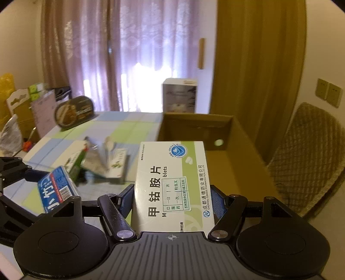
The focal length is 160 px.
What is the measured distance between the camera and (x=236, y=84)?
2.214ft

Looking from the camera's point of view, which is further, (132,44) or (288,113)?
(132,44)

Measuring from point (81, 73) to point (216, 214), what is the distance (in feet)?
6.045

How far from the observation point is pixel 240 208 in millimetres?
79

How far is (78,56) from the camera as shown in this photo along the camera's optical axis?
1.296 meters

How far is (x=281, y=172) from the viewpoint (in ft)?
2.312

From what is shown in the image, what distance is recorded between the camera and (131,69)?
1.407m

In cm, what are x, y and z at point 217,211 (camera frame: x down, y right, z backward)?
(4.6, 3.5, -11.1)

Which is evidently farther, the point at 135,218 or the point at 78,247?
the point at 135,218

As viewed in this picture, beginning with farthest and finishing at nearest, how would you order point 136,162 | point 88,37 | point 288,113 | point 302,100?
point 88,37 > point 288,113 > point 302,100 > point 136,162

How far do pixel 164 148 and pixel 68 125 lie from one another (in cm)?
67.6

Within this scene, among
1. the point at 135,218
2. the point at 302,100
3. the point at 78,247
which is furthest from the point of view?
the point at 302,100

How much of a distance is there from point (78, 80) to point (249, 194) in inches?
73.17

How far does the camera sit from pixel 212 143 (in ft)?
1.688

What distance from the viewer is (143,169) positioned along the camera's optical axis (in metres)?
0.145

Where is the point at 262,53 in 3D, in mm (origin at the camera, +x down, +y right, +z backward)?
(-446, 426, -569)

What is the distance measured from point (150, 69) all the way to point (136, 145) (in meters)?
1.137

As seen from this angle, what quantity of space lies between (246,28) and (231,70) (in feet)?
0.748

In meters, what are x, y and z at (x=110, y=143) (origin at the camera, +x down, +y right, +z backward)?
(-0.019, -0.216, -0.544)

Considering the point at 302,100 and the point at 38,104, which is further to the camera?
the point at 38,104

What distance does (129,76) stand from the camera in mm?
1441

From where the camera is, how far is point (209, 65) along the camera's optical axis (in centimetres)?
74.1

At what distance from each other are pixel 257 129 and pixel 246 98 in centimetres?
19.7
